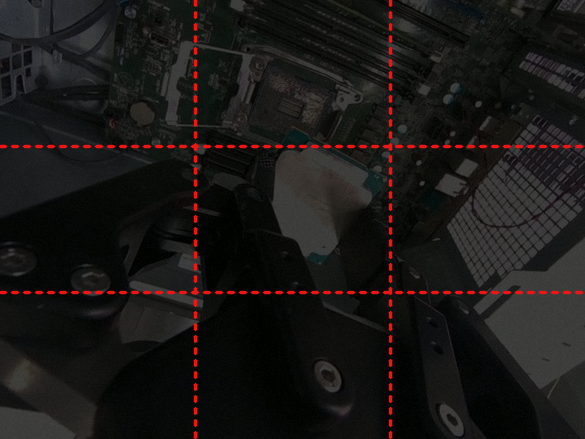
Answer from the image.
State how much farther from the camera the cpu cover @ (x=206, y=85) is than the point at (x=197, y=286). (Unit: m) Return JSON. {"result_m": 0.060}
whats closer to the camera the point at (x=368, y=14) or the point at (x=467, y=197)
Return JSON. {"result": "point at (x=368, y=14)"}
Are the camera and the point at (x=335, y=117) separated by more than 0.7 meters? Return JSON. {"result": false}
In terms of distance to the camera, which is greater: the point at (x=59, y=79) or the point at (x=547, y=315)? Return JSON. {"result": "point at (x=547, y=315)"}
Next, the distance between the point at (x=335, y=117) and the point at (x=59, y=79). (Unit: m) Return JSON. {"result_m": 0.237}
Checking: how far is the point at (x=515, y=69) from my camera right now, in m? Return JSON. {"result_m": 0.268}
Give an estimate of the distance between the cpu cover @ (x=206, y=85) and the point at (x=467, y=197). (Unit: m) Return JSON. {"result_m": 0.235}
